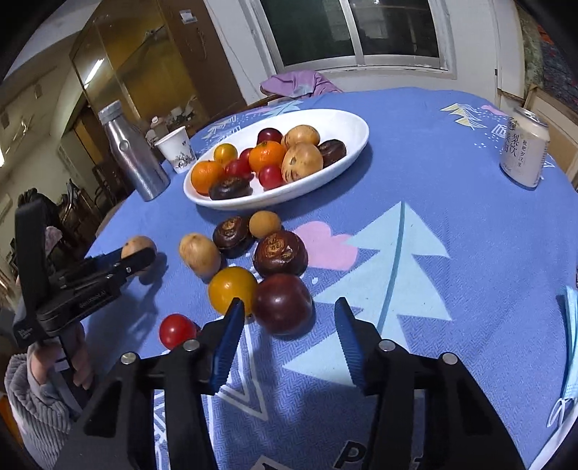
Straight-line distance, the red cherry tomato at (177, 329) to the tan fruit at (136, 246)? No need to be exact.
11 centimeters
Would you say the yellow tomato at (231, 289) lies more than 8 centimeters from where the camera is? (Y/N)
Y
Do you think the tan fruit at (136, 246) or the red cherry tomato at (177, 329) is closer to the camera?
the red cherry tomato
